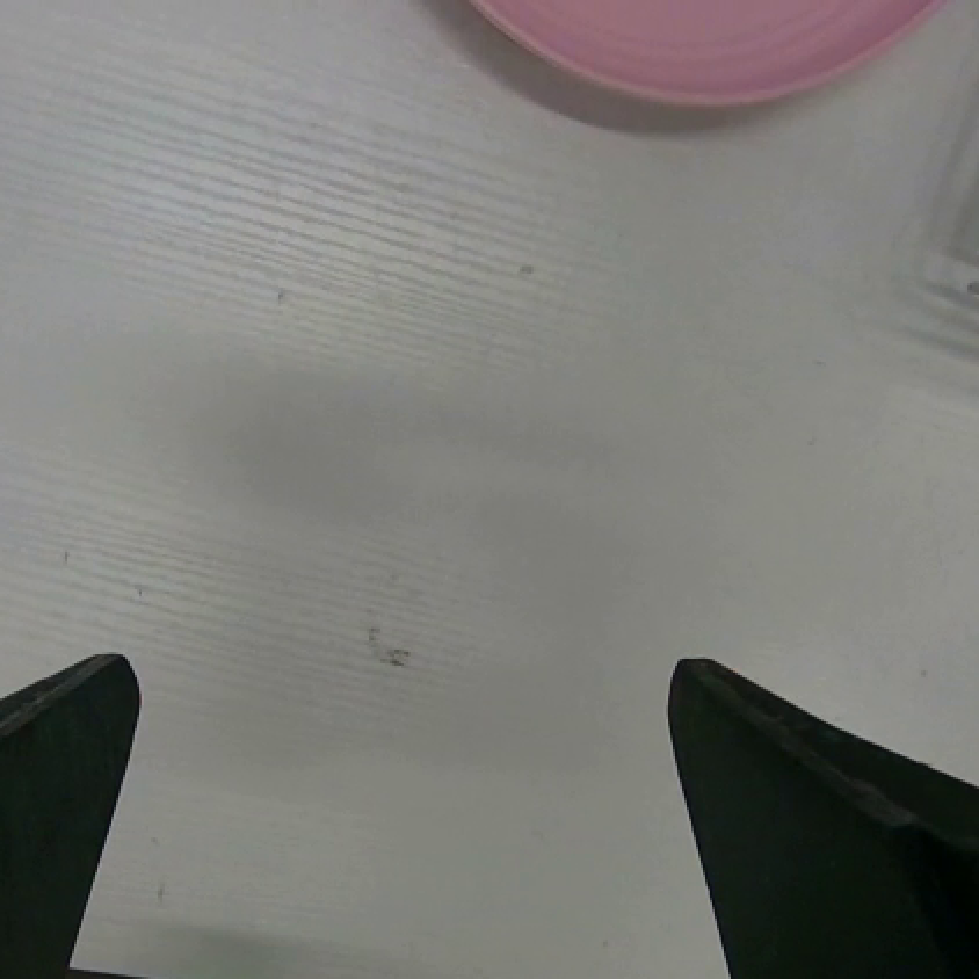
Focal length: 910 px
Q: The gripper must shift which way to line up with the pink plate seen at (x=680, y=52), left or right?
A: right
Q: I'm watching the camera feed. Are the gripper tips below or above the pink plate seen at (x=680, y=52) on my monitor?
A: below
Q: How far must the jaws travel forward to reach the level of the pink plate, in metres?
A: 0.199m
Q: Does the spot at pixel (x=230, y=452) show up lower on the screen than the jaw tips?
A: no
